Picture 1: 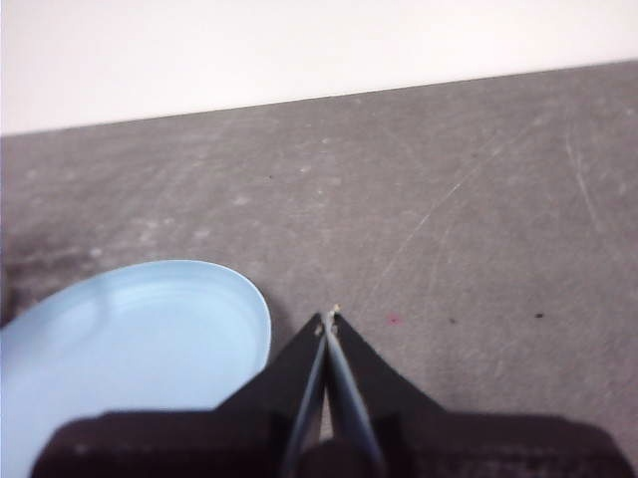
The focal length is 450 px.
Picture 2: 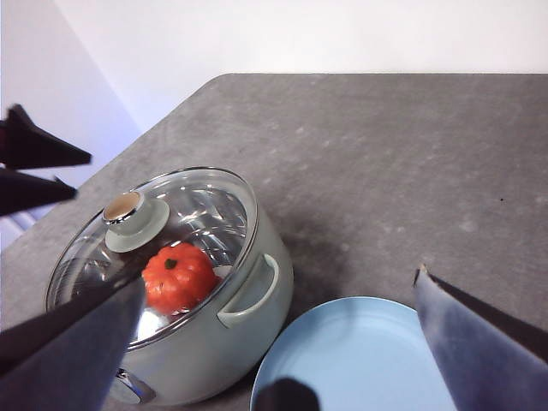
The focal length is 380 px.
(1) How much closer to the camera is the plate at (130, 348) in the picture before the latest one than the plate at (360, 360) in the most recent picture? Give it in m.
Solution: 0.075 m.
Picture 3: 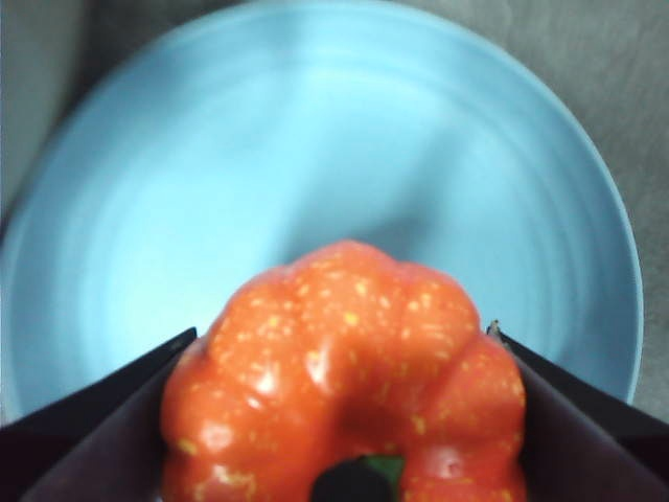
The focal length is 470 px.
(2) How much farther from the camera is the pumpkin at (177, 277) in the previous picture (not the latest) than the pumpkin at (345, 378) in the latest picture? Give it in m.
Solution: 0.333 m.
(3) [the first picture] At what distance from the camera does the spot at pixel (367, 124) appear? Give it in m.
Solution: 0.610 m.
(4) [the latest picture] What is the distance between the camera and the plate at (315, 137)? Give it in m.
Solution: 0.177 m.
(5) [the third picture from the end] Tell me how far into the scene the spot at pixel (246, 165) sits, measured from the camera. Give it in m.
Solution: 0.554 m.
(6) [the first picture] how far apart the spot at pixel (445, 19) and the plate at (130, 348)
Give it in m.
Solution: 0.623 m.
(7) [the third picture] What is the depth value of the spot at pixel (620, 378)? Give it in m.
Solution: 0.153 m.
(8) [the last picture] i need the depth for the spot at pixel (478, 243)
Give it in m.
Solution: 0.175 m.
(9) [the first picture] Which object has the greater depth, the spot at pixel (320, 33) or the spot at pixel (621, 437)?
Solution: The spot at pixel (320, 33).
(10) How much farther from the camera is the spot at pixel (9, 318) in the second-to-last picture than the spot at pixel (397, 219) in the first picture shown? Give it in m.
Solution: 0.225 m.
